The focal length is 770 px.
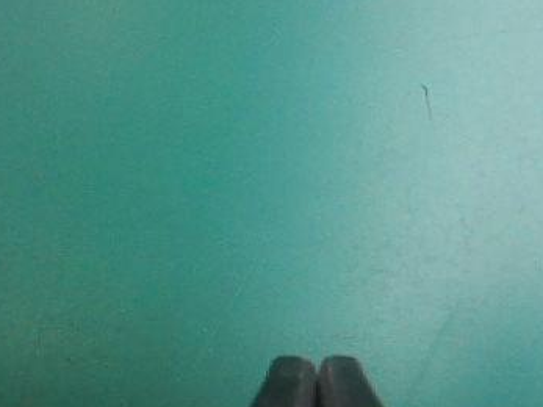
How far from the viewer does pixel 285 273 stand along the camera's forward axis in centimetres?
31.6

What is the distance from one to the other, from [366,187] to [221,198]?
6.4 centimetres

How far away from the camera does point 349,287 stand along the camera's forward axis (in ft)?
1.004

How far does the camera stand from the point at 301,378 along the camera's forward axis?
0.107 metres

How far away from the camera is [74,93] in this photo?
36.3 cm

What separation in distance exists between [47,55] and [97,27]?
0.092 feet

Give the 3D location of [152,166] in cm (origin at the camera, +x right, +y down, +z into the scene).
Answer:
(-5.2, -1.6, 34.4)

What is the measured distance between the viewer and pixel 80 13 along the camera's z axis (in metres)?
0.368

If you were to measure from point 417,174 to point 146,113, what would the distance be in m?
0.125

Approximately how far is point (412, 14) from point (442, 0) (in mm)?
13

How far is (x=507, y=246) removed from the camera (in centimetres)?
28.8

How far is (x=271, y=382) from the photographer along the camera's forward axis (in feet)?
0.352

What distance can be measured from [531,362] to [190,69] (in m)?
0.188

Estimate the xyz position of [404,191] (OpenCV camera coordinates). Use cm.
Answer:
(5.3, -0.5, 30.4)

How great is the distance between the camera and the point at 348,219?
0.310m

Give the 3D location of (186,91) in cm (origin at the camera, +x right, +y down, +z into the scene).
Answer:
(-3.7, -4.9, 34.4)

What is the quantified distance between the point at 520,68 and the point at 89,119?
190 mm

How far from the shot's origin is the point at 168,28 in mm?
352
